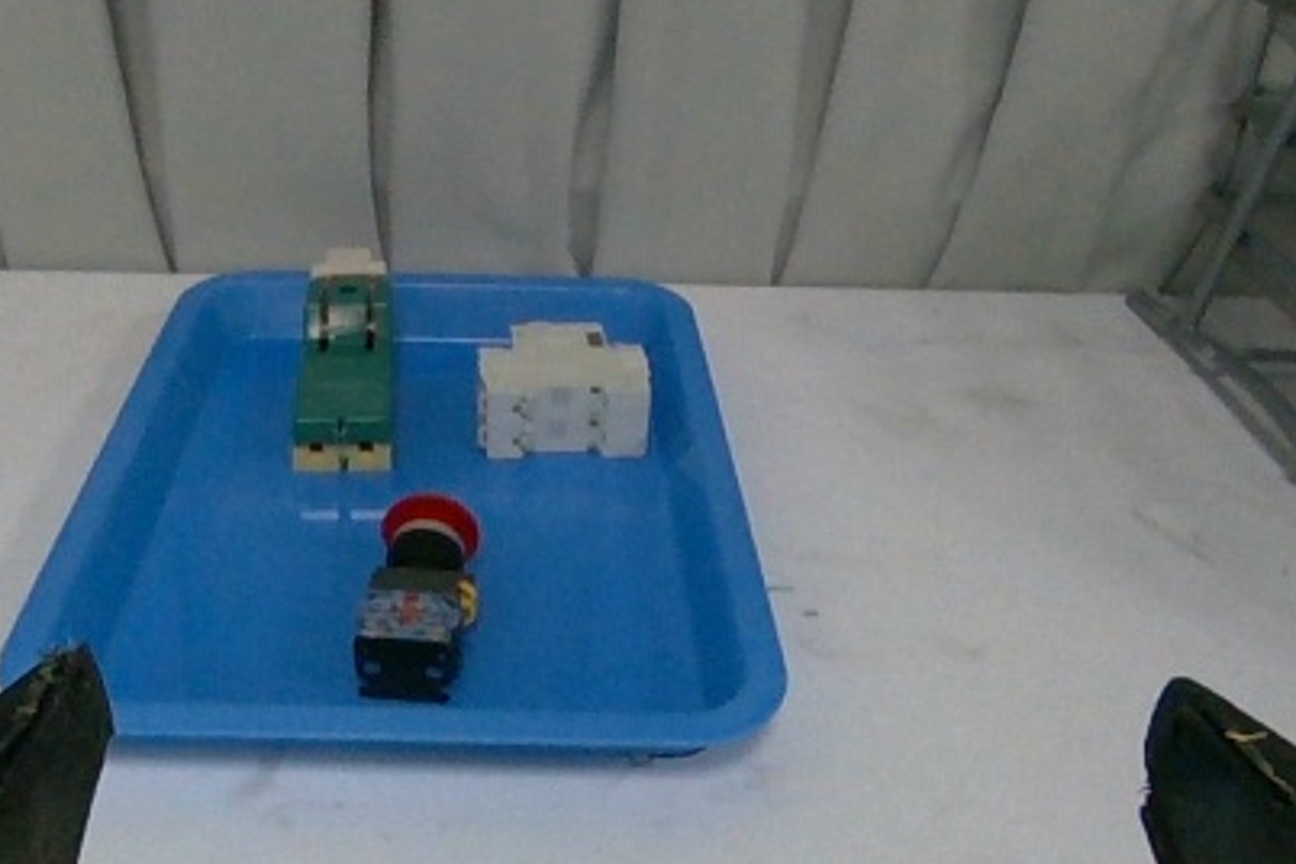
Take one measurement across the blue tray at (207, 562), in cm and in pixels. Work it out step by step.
Actual span ≈ 26.2 cm
Edge pixels: (76, 503), (746, 520)
Span in the image = √((746 - 76)² + (520 - 503)²) = 670 px
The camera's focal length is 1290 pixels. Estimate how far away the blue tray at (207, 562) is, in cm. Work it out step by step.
Distance from the camera = focal length × actual span / span in the image = 1290 × 26.2 / 670 = 50.4 cm
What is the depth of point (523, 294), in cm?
68.2
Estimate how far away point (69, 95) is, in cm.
66.5
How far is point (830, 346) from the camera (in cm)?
69.6
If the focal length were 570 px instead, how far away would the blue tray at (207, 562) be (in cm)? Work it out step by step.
Distance from the camera = focal length × actual span / span in the image = 570 × 26.2 / 670 = 22.3 cm
